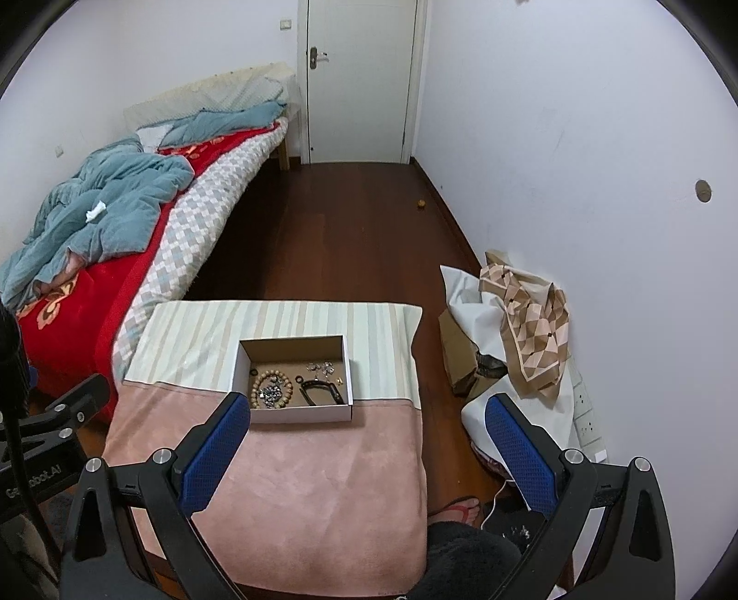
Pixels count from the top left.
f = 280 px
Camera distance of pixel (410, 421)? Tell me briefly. That's 43.8 centimeters.
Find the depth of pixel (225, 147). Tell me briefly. Depth: 117.0 centimeters.
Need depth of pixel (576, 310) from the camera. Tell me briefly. 65.8 centimeters from the camera.
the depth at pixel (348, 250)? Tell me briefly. It's roughly 142.7 centimeters from the lens.
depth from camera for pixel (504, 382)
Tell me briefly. 74.6 centimeters.
